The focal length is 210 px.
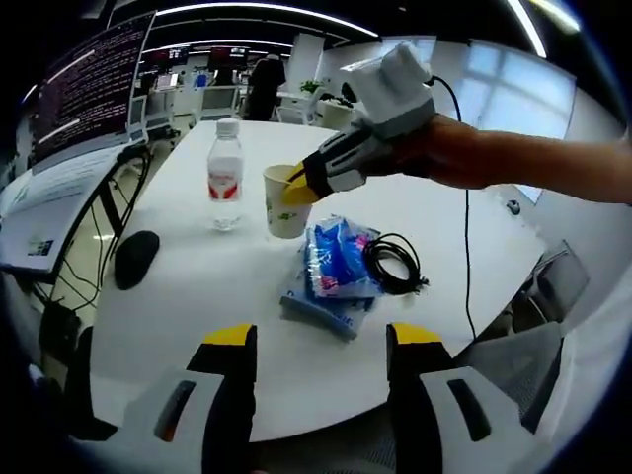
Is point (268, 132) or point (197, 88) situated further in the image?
point (197, 88)

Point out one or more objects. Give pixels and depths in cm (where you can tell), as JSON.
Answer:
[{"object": "round white table", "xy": [197, 326], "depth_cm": 19.3}, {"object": "blue snack packet", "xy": [334, 264], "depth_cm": 29.2}, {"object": "clear water bottle", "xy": [227, 176]}, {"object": "black mouse", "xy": [135, 258]}, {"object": "chair", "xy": [552, 287]}, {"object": "white paper cup", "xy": [283, 215], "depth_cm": 24.3}]

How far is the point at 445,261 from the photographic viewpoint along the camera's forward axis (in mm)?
404

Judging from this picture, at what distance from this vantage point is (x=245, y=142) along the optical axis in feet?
2.151

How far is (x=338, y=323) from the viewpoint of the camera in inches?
9.00

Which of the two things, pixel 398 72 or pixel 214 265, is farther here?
pixel 214 265

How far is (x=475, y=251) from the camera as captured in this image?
47.8cm

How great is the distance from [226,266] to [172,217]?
16.1 cm

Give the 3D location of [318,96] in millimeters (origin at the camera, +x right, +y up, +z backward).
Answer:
(-40, 1657, -2096)

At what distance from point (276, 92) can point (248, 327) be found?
2.884 metres

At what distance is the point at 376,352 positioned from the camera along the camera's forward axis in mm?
225

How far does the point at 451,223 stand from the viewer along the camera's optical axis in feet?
1.834

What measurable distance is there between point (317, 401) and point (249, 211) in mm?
326

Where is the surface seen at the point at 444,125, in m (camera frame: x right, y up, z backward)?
(0.111, 0.098, -0.145)

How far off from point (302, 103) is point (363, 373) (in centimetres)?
305.0

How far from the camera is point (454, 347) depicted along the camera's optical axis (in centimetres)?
24.2

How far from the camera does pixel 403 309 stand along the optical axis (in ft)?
0.933

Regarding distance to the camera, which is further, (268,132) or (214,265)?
(268,132)
